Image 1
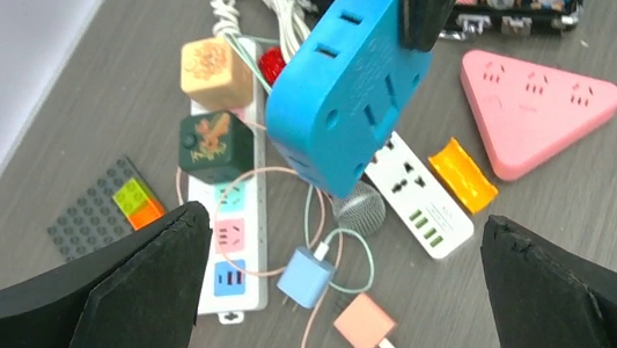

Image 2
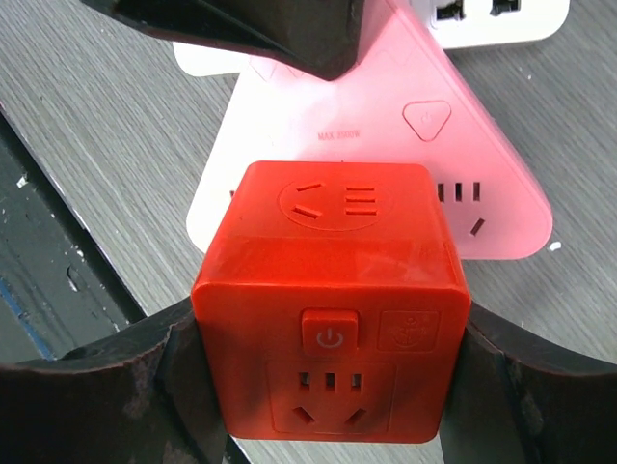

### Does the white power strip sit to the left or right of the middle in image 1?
Right

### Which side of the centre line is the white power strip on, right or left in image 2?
Right

